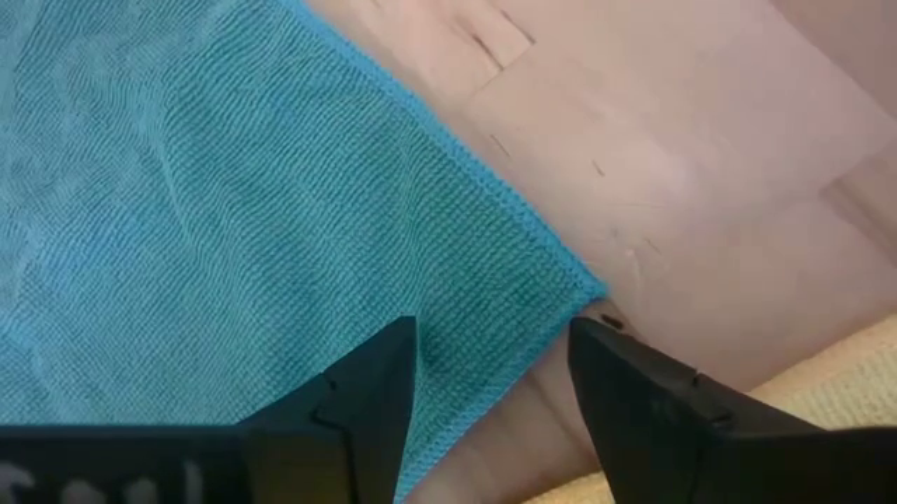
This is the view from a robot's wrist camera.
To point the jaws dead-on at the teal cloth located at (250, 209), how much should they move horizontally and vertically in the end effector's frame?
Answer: 0.068 m to the left; 0.022 m up.
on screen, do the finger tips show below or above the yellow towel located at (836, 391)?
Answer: Above.
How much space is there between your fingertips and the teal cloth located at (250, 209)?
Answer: About 0.078 m.
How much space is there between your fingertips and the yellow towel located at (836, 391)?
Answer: About 0.071 m.
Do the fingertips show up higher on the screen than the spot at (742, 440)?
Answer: Yes.
